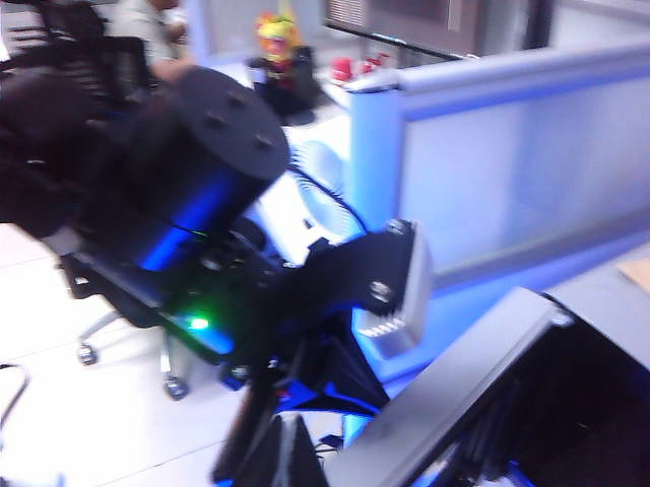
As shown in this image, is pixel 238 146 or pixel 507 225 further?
pixel 507 225

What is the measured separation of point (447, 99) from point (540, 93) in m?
0.127

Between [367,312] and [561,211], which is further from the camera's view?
[561,211]

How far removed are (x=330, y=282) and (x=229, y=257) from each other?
0.181ft

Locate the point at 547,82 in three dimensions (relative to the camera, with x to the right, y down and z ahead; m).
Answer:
(0.245, -0.180, 0.523)

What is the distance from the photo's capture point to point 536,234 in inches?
27.47

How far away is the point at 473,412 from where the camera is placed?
29.0 centimetres

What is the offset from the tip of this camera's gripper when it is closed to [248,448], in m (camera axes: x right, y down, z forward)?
(-0.029, 0.059, 0.119)

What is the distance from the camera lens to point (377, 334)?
196mm

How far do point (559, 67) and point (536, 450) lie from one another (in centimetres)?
41.1

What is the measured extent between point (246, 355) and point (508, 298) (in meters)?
0.208

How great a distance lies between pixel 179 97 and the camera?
0.595 ft

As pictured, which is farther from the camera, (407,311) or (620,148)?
(620,148)

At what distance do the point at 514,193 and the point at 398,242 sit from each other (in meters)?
0.466

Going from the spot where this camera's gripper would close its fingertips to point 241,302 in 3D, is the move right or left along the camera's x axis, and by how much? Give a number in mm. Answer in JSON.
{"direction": "left", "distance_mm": 36}

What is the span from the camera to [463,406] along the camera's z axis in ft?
0.935

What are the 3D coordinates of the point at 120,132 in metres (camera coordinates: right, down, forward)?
(-0.089, -0.046, 0.196)

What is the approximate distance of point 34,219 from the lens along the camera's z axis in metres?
0.203

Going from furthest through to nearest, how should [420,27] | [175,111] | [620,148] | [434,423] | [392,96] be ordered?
[420,27]
[620,148]
[392,96]
[434,423]
[175,111]

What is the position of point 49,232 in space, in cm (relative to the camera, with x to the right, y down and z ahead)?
(-12.6, -0.4, 20.7)

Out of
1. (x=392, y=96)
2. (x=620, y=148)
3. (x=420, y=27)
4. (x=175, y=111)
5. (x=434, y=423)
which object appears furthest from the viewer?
(x=420, y=27)

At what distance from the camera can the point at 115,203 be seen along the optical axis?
0.201 m

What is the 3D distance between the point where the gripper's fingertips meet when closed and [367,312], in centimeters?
11.0

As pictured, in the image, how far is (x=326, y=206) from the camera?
0.781 m

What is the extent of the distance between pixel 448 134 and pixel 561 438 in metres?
0.345

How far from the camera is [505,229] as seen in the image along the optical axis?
661mm

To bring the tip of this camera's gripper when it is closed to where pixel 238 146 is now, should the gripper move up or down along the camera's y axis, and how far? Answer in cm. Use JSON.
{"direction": "up", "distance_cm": 7.7}
